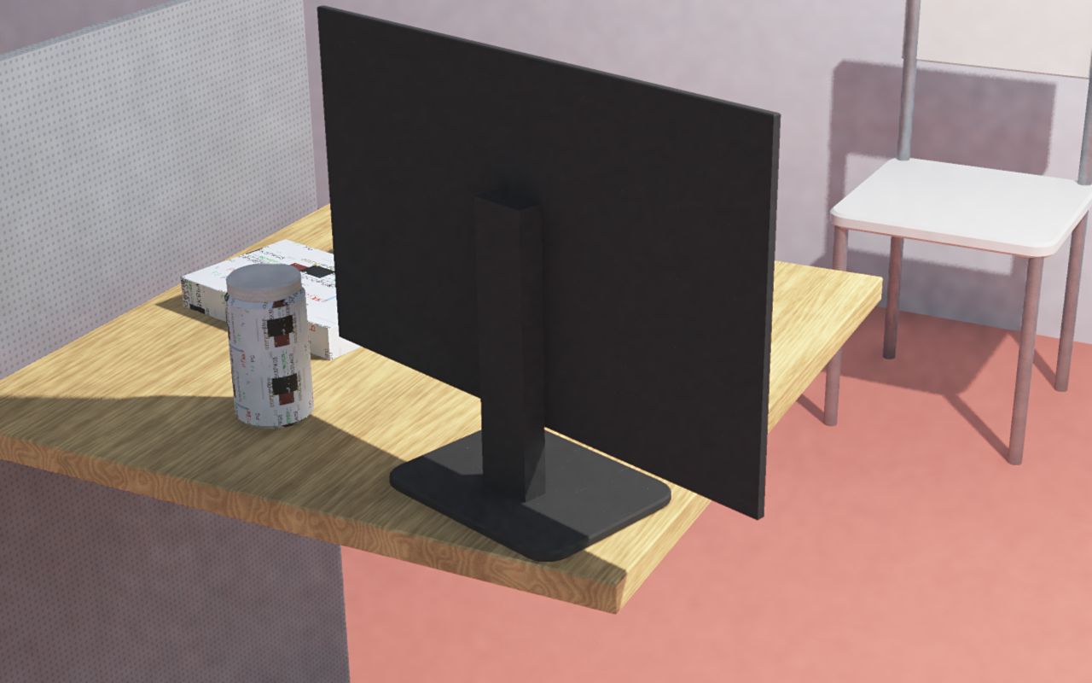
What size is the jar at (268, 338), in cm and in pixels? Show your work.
True size: about 16.0 cm
Edges: (262, 262), (275, 428)
Size in the image = sqrt((275 - 262)^2 + (428 - 262)^2) = 167 px
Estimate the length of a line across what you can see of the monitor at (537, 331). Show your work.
True size: about 41.1 cm
Edges: (528, 558), (549, 59)
Size in the image = sqrt((549 - 528)^2 + (558 - 59)^2) = 499 px
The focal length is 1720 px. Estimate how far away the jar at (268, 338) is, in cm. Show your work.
Distance = focal length * true size / size in the image = 1720 * 16.0 / 167 = 164.8 cm
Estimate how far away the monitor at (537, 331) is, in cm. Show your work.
Distance = focal length * true size / size in the image = 1720 * 41.1 / 499 = 141.7 cm
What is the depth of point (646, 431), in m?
1.407
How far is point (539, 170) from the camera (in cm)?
140.9
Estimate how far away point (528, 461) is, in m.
1.495
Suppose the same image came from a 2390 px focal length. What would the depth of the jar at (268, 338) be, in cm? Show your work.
Distance = focal length * true size / size in the image = 2390 * 16.0 / 167 = 229.0 cm
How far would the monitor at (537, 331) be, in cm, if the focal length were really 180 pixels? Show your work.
Distance = focal length * true size / size in the image = 180 * 41.1 / 499 = 14.8 cm
